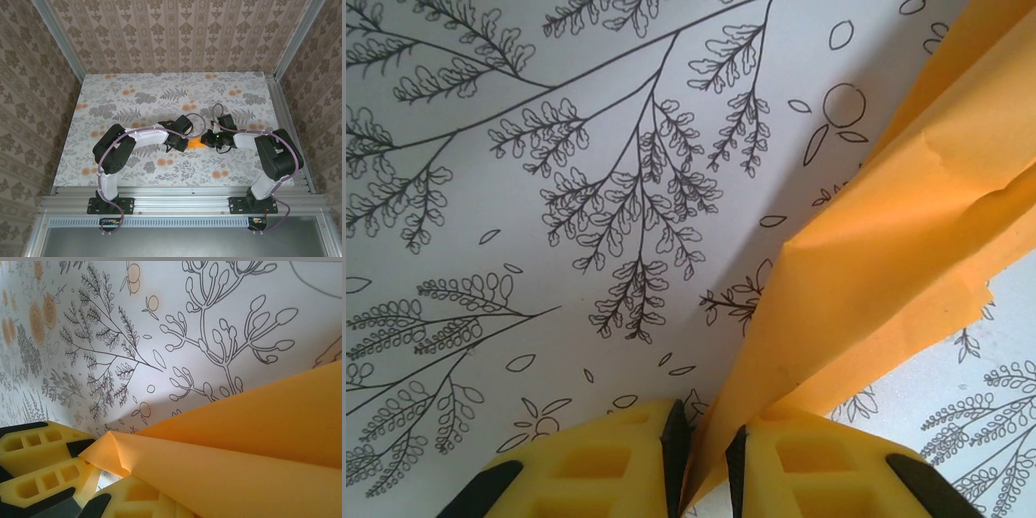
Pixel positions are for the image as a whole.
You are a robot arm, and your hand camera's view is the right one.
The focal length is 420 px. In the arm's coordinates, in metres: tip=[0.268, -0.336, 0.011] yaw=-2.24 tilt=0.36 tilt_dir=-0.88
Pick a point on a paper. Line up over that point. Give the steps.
Paper: pixel (886, 249)
Spot straight below the gripper: (702, 412)
Gap right in the picture ≈ 0.032 m
Gap up in the picture ≈ 0.037 m
Picture right, in the arm's axes = (cos(yaw), sin(yaw)) = (cos(-2.24), sin(-2.24)) = (-0.620, -0.784)
Picture up, in the arm's axes = (-sin(yaw), cos(yaw)) = (0.784, -0.620)
Move = gap right × picture right + gap up × picture up = 0.032 × (-0.620, -0.784) + 0.037 × (0.784, -0.620) = (0.009, -0.048) m
Target = tip + move = (0.268, -0.336) + (0.009, -0.048) = (0.277, -0.384) m
Length of the move = √(0.009² + (-0.048)²) = 0.049 m
Lined up to begin with (within 0.02 m)? 0.049 ≥ 0.02, so no
